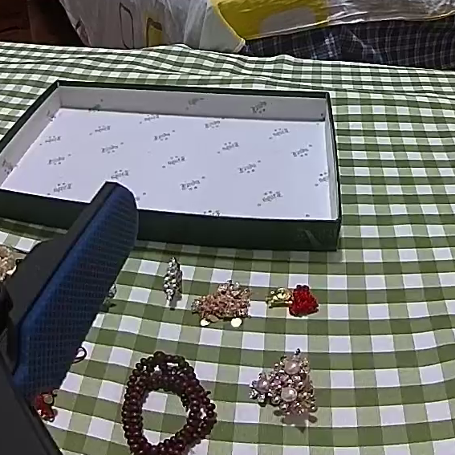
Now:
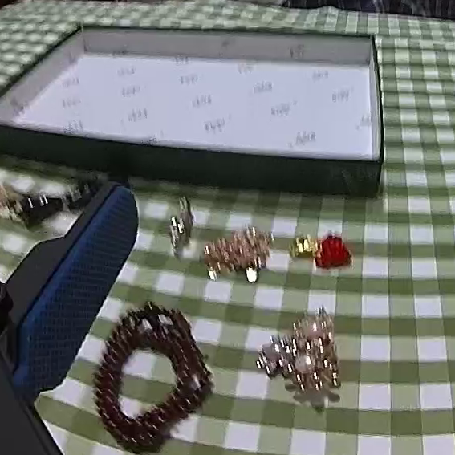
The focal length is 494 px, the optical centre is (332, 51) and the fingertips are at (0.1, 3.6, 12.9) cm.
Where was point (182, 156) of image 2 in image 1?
[165, 219]
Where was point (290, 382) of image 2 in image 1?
[278, 409]
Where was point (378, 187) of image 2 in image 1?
[337, 241]
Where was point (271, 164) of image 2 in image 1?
[244, 226]
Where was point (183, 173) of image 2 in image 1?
[168, 234]
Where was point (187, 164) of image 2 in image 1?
[170, 226]
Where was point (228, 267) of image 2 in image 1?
[216, 317]
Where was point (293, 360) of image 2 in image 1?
[278, 392]
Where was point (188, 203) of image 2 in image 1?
[175, 260]
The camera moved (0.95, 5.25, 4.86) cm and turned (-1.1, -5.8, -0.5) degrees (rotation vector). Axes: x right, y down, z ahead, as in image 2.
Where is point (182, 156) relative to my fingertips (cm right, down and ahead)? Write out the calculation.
In image 1: (165, 219)
Lens distortion: too large to triangulate
Depth ≈ 31.5 cm
Right of the camera ≈ -10.0 cm
Down from the camera ≈ 7.1 cm
Offset = (right, down, depth) − fingertips = (-10.0, 7.1, 31.5) − (0.1, 3.6, 12.9) = (-10.1, 3.5, 18.6) cm
Would closing now pinch that exact spot? no
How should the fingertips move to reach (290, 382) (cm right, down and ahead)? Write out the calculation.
In image 1: (278, 409)
Lens distortion: too large to triangulate
Depth ≈ 19.5 cm
Right of the camera ≈ -1.9 cm
Down from the camera ≈ 15.7 cm
Offset = (right, down, depth) − fingertips = (-1.9, 15.7, 19.5) − (0.1, 3.6, 12.9) = (-2.0, 12.1, 6.6) cm
Would closing now pinch that exact spot? no
